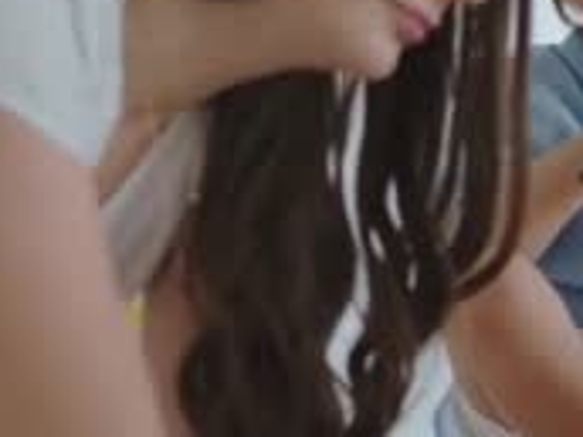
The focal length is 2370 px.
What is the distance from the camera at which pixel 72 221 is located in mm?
931

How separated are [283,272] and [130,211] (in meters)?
0.09

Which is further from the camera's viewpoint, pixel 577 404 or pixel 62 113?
pixel 577 404

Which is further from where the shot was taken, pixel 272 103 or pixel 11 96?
pixel 272 103

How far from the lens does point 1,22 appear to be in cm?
95

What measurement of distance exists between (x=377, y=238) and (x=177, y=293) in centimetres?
12

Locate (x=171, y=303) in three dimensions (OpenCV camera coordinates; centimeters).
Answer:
(-6, 5, 126)

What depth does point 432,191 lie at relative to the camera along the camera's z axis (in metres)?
1.30

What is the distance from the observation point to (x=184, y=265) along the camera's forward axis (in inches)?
49.7

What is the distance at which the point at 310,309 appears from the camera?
1253 millimetres

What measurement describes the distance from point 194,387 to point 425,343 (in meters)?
0.16

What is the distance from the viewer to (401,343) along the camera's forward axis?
127cm

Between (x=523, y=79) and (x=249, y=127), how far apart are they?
0.52 feet

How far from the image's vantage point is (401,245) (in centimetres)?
130

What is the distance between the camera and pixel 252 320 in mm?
1234

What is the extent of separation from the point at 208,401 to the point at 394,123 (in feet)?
0.69

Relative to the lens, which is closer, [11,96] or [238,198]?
[11,96]

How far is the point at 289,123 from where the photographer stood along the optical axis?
1296 mm

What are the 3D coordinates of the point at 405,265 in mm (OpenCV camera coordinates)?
(62, 26, 1287)

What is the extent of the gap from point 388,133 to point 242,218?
0.10 m

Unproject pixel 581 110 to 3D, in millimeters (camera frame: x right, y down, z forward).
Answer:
(196, -73, 1599)
